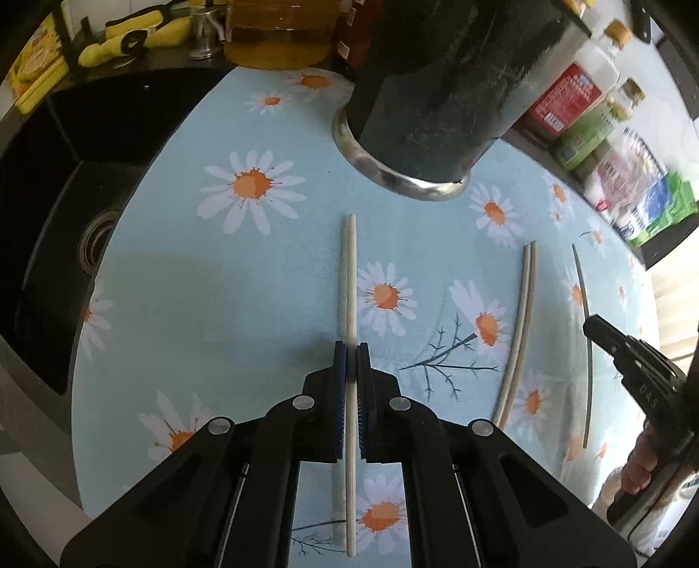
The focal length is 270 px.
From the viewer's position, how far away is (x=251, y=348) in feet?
0.40

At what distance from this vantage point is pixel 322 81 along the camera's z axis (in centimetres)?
19.5

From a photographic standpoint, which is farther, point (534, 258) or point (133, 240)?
point (534, 258)

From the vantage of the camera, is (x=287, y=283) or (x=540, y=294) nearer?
(x=287, y=283)

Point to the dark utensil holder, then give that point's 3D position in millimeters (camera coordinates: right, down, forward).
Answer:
(441,87), at (45, -96, 100)

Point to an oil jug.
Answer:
(279,35)

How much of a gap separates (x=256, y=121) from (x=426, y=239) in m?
0.15

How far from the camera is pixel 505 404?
144 millimetres

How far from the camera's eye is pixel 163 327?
4.38 inches

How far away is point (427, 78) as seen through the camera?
3.89 inches

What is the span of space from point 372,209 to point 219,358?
4.78 inches

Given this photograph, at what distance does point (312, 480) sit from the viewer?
108 mm

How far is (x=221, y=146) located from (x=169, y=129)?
5.4 cm

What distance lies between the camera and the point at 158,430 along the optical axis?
0.312ft

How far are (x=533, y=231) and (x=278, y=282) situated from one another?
22.1 cm

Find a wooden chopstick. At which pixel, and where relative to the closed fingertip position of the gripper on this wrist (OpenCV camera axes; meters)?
(351, 280), offset (0.002, -0.037, 0.013)

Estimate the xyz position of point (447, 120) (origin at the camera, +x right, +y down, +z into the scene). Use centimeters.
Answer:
(5.2, -8.7, 11.7)

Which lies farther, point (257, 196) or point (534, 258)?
point (534, 258)

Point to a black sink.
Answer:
[52, 226]

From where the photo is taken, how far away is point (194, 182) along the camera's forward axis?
0.450ft

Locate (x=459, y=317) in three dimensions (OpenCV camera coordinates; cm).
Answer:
(6.8, 2.0, 15.4)
